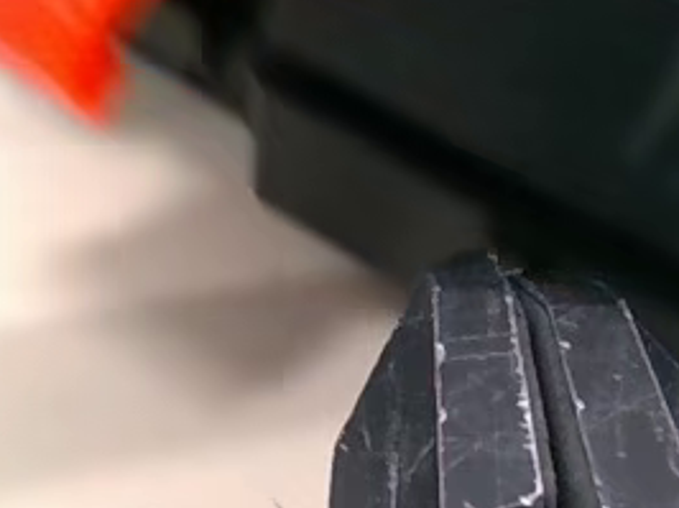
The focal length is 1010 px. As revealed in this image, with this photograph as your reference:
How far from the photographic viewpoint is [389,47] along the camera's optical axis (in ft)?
0.259

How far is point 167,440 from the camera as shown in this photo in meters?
0.108

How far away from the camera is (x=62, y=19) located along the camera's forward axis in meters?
0.073

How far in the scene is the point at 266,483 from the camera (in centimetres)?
10.7

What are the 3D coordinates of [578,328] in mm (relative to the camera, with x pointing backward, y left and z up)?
(-72, -17, -5)

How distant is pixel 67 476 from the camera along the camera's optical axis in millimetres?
105

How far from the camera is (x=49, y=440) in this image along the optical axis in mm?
107

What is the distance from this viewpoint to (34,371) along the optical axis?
110 mm

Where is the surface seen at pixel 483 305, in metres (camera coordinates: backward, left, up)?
(-0.074, -0.011, -0.004)

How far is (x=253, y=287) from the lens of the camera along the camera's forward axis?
0.120 metres

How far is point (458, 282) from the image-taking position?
0.252 ft
